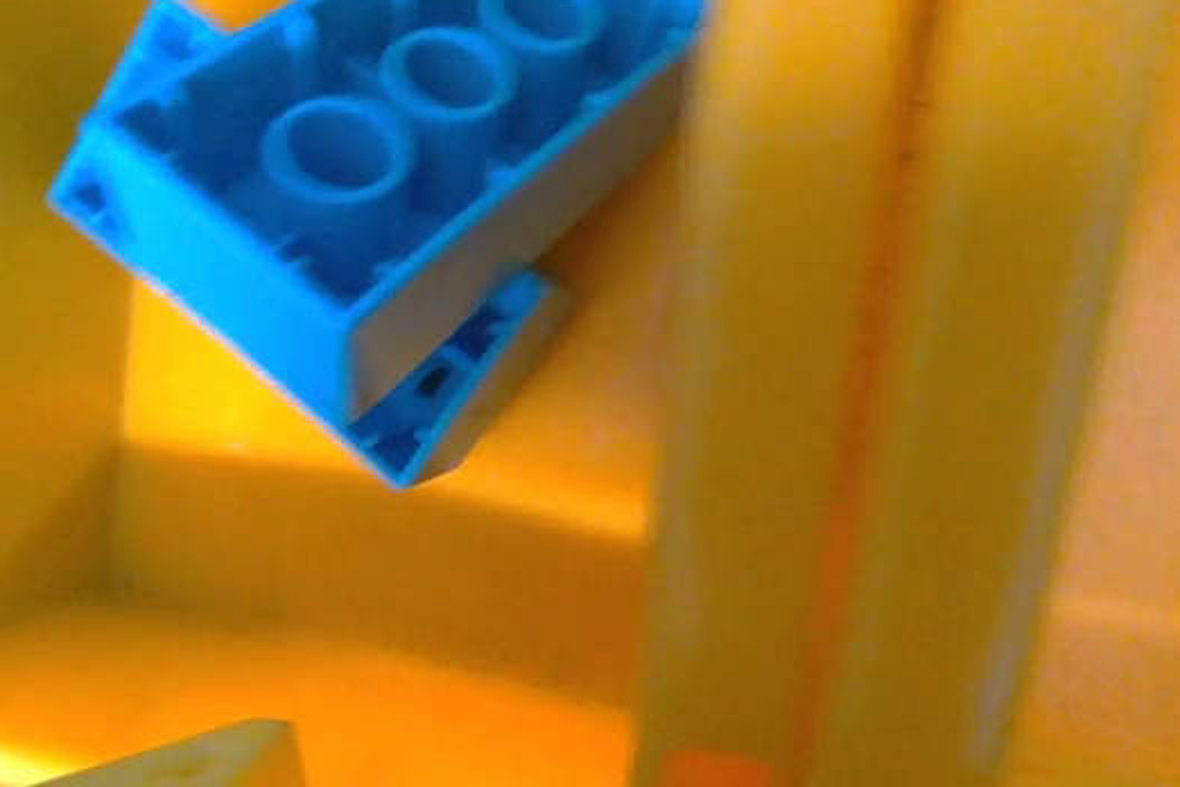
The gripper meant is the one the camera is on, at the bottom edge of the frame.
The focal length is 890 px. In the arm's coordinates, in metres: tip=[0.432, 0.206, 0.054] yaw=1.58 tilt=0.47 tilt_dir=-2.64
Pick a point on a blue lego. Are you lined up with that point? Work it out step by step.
Blue lego: at (342, 175)
Going straight down, the gripper lands at: (650, 659)
Error right in the picture ≈ -0.025 m
Error up in the picture ≈ 0.062 m
Picture right, in the arm's axes = (cos(yaw), sin(yaw)) = (cos(1.58), sin(1.58)) = (-0.009, 1.000)
Picture up, in the arm's axes = (-sin(yaw), cos(yaw)) = (-1.000, -0.009)
Move = error right × picture right + error up × picture up = -0.025 × (-0.009, 1.000) + 0.062 × (-1.000, -0.009) = (-0.062, -0.026) m
New position = tip + move = (0.432, 0.206) + (-0.062, -0.026) = (0.370, 0.180) m
Length of the move = √((-0.062)² + (-0.026)²) = 0.067 m
Lined up (within 0.02 m)? 0.067 ≥ 0.02, so no
